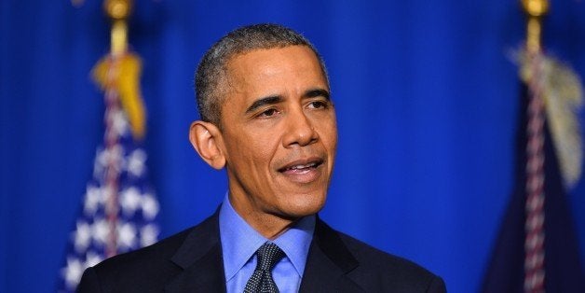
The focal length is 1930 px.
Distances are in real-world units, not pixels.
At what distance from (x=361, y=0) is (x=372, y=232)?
3.11 ft

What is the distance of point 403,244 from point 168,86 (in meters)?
1.11

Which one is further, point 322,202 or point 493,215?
point 493,215

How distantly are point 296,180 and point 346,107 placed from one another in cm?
368

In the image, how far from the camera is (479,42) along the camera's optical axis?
7.58 meters

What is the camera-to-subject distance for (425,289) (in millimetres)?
3877

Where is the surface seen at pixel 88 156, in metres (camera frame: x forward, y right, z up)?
(7.52, -0.79, -0.04)

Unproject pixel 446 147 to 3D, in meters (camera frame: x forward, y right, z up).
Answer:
(7.47, 0.60, -0.01)

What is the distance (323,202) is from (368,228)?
11.9 ft

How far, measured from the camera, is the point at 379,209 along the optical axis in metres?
7.39

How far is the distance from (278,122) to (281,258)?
297 millimetres

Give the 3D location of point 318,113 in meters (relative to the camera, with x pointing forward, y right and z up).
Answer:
(3.86, 0.05, 0.07)

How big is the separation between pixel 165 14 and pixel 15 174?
863mm

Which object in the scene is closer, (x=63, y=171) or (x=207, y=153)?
(x=207, y=153)

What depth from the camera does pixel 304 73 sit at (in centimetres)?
391

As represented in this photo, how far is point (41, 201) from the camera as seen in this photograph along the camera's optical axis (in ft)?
24.8

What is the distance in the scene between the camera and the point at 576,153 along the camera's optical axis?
7309 mm

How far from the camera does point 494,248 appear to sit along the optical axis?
726 cm

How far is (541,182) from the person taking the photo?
7160mm

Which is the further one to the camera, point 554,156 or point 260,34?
point 554,156

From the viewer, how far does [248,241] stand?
3.94 meters
